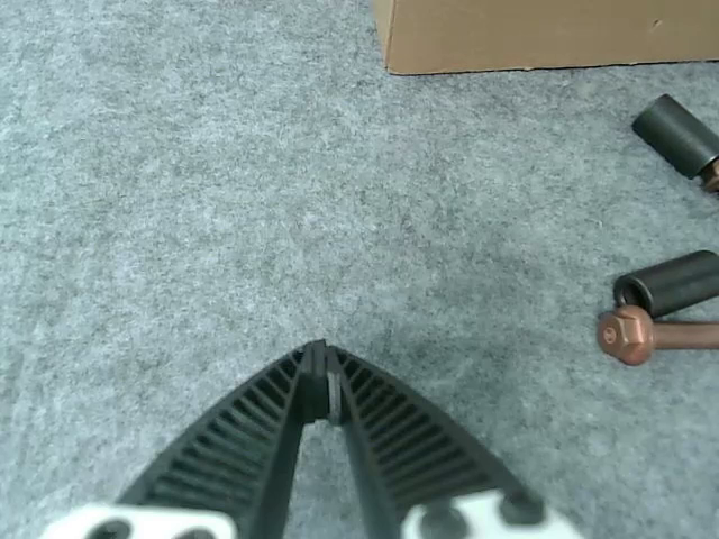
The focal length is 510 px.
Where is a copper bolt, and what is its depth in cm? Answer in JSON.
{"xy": [627, 334], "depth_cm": 16.7}
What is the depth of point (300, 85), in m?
0.226
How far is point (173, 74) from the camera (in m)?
0.224
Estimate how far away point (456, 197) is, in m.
0.205
